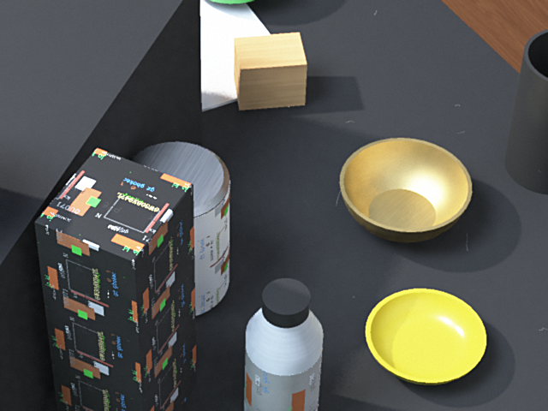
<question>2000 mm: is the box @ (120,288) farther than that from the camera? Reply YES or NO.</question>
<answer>NO.</answer>
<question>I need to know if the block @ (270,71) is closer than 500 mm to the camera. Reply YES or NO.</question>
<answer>NO.</answer>
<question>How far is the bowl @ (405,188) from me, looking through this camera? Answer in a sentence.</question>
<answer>The distance from the camera to the bowl @ (405,188) is 1211 mm.</answer>
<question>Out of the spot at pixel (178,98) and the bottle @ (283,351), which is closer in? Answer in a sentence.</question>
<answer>Checking the spot at pixel (178,98) against the bottle @ (283,351), the one with less depth is the bottle @ (283,351).</answer>
